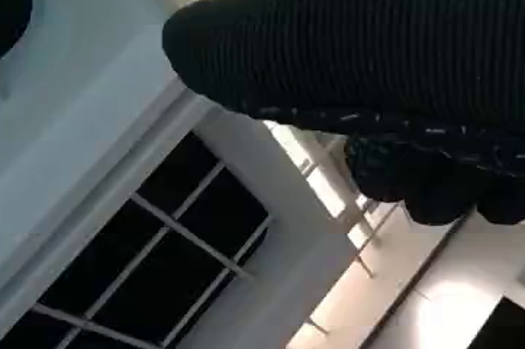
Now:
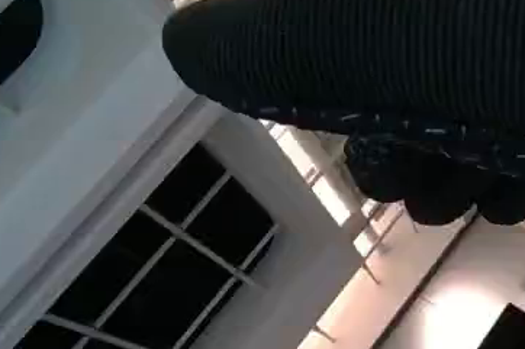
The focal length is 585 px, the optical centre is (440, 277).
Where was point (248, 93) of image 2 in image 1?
on the gripper
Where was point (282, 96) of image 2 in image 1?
on the gripper
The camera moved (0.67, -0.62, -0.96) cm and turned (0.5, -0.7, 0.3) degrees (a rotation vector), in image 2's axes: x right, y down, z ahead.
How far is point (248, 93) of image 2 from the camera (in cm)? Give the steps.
In image 1: it moves with the camera, so can't triangulate
Estimated depth: about 8.4 cm
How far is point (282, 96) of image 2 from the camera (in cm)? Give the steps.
In image 1: it moves with the camera, so can't triangulate
Estimated depth: about 8.2 cm
